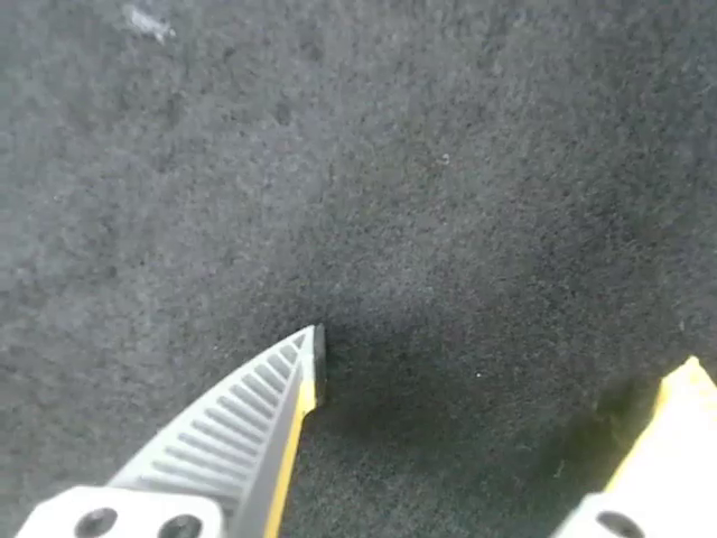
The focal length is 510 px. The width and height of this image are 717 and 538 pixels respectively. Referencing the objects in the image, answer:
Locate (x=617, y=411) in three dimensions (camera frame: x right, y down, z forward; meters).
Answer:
(0.067, 0.037, 0.128)

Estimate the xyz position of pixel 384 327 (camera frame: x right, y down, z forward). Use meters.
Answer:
(0.009, 0.015, 0.119)

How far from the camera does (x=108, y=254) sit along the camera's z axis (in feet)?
0.367

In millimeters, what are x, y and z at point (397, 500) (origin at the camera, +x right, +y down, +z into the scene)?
(13, 60, 130)

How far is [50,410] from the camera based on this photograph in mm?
119

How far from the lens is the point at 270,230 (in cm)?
11.2

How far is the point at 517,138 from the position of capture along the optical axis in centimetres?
11.1

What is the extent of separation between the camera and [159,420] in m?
0.121

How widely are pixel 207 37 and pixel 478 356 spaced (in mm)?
92

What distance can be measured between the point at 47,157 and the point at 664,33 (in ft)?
0.435

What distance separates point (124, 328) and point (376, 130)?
0.072 metres

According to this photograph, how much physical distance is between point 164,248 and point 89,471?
0.193 feet

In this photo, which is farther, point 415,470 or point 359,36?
point 415,470

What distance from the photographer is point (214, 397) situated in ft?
0.324

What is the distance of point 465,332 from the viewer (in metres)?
0.121

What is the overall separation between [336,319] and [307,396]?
1.9cm

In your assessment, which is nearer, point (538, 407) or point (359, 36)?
point (359, 36)

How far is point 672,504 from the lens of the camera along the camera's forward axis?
7.0 centimetres

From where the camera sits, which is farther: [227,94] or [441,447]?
[441,447]

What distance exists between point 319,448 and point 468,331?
0.152 ft

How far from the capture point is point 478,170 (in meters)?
0.112
